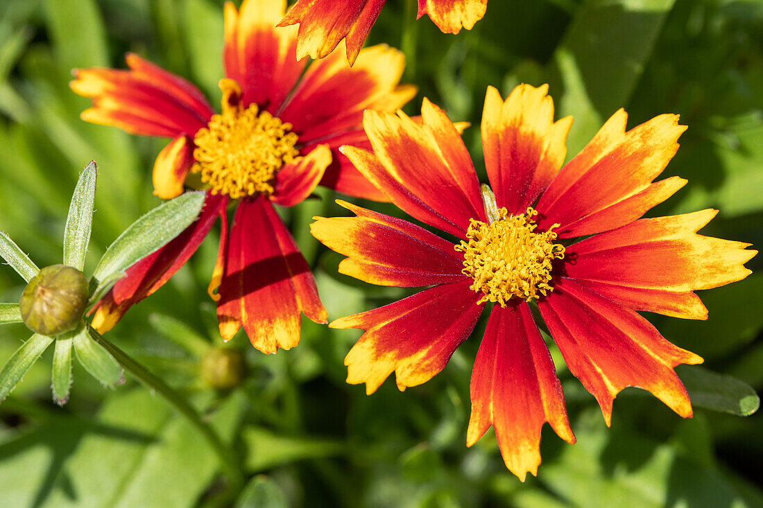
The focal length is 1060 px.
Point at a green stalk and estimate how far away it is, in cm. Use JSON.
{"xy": [179, 406], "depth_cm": 11.4}
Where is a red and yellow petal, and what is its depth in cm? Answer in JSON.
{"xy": [659, 263], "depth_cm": 11.0}
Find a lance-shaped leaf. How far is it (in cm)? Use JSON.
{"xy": [149, 235], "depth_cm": 10.4}
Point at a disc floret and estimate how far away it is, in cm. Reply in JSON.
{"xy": [510, 257], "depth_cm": 11.5}
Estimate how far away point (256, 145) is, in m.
0.125
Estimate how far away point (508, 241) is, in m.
0.116
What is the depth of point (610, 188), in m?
0.113
